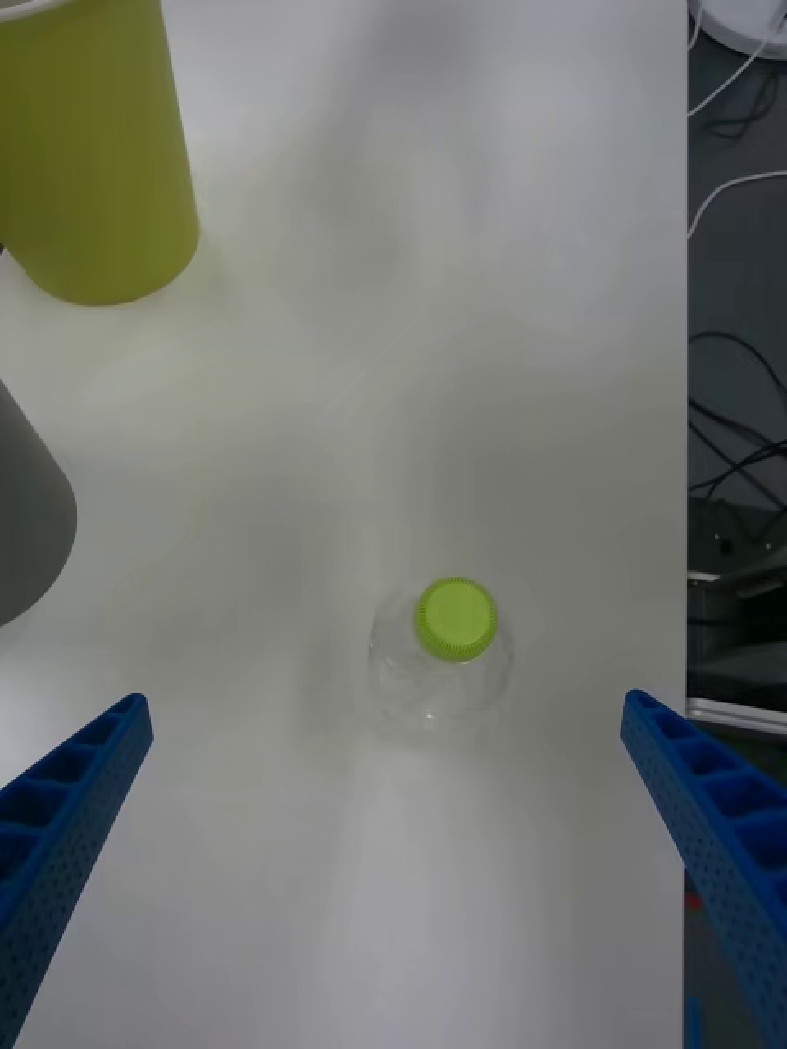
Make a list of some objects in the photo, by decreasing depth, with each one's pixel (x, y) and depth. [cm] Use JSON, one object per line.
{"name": "black cable", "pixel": [733, 128], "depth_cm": 181.8}
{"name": "black cable", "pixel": [727, 336], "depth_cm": 152.1}
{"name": "black cable", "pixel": [745, 431], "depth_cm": 141.7}
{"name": "yellow-green cup", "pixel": [97, 205], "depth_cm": 45.3}

